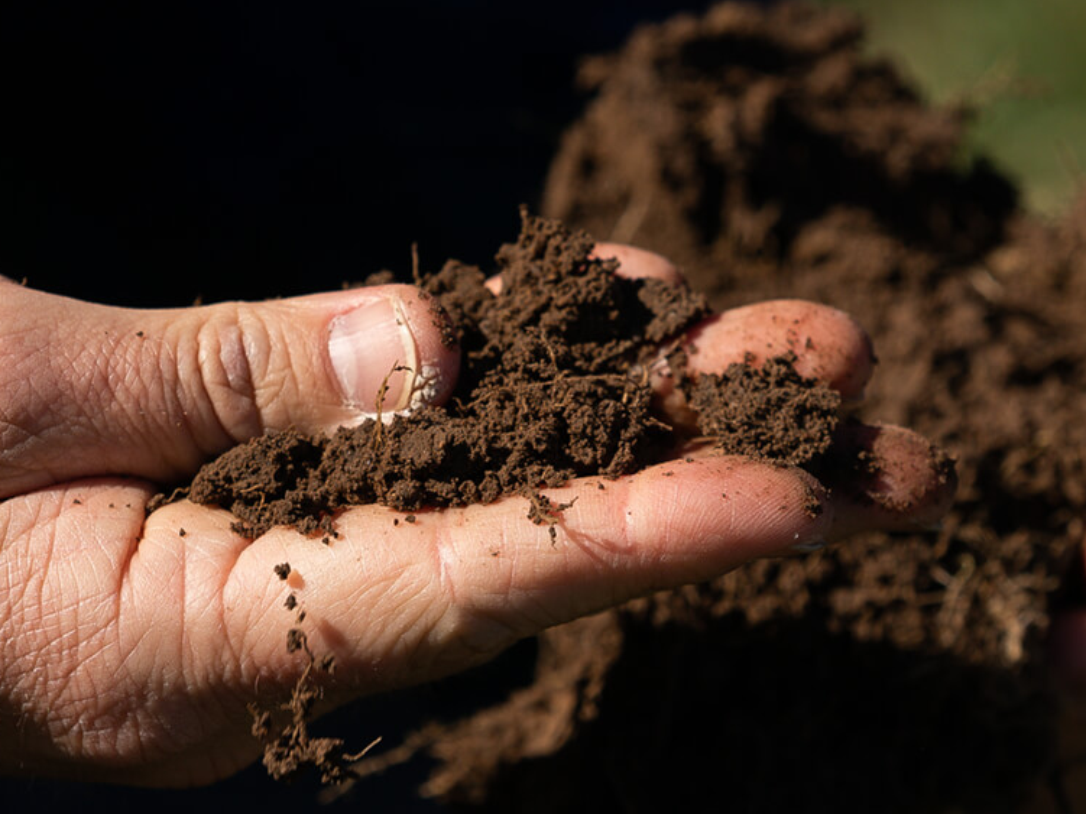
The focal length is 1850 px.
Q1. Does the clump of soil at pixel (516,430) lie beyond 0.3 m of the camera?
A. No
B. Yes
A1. A

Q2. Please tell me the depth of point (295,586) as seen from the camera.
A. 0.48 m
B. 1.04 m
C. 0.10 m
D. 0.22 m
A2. D

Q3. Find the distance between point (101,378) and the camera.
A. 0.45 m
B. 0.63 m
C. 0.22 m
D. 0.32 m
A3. C

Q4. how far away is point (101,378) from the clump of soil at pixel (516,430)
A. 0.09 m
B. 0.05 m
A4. B

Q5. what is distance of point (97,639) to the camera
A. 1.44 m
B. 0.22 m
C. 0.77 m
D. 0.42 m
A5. B

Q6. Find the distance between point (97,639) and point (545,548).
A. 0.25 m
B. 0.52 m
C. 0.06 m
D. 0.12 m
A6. C

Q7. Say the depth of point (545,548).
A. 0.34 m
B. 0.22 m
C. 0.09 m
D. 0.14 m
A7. B

